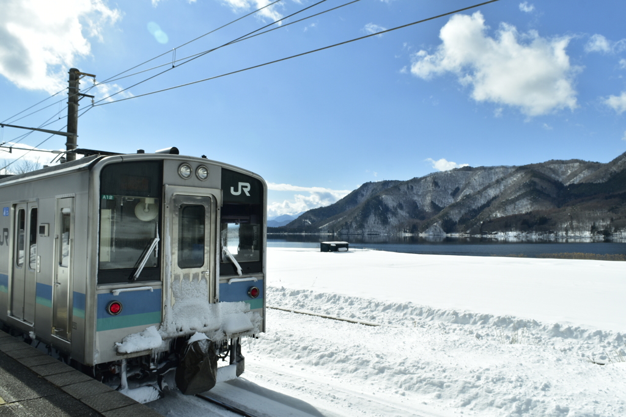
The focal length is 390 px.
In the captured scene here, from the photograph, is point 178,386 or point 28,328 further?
point 28,328

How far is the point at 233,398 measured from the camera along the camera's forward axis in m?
5.53

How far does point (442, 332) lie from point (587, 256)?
41907 mm

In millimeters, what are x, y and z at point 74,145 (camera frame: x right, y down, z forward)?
(-8337, -2226, 13820)

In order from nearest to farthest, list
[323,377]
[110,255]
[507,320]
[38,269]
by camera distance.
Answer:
[110,255] < [38,269] < [323,377] < [507,320]

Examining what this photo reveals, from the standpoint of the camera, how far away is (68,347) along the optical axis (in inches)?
193

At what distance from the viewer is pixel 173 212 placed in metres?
5.09

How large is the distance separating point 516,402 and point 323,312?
23.7ft

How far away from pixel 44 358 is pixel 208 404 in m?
2.23

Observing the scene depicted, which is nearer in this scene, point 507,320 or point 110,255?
point 110,255

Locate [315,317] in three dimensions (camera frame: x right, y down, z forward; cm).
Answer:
(8, 309, 1123)

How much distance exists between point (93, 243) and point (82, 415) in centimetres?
176

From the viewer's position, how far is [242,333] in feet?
18.5

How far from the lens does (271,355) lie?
26.1 feet

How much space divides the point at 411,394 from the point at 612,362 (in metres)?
4.34

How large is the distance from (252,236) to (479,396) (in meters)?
4.16

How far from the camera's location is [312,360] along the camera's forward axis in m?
7.52

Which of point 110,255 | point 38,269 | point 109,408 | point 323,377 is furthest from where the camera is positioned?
point 323,377

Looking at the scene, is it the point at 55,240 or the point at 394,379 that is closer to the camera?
the point at 55,240

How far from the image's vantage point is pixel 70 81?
49.0ft

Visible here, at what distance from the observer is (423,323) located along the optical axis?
422 inches

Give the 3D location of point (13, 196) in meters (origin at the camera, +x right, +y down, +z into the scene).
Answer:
(-4.96, -0.20, 6.54)

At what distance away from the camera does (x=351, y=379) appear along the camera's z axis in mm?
6727
